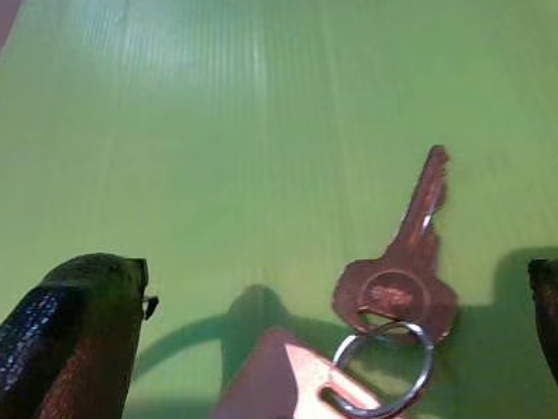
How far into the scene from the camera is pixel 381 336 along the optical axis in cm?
12.2

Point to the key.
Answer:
[405, 257]

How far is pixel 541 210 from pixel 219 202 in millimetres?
87

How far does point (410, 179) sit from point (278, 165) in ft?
0.132

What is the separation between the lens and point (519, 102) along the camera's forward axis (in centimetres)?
14.1

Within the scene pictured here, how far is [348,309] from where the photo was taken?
12.6 cm

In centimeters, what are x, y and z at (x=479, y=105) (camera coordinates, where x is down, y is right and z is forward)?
(-2.7, 5.2, 14.5)

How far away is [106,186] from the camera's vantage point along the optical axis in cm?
19.3

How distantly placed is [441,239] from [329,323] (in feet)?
0.107

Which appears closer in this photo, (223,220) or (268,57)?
(223,220)

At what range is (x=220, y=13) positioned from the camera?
22.0cm

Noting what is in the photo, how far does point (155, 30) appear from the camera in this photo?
0.234 m

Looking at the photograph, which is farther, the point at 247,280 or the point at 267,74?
the point at 267,74

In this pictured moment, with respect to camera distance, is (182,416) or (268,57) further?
(268,57)

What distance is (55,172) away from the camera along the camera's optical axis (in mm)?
211

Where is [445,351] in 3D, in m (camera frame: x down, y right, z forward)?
(0.030, 0.035, 0.116)

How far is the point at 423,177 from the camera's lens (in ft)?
0.461

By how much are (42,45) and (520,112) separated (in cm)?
22.2
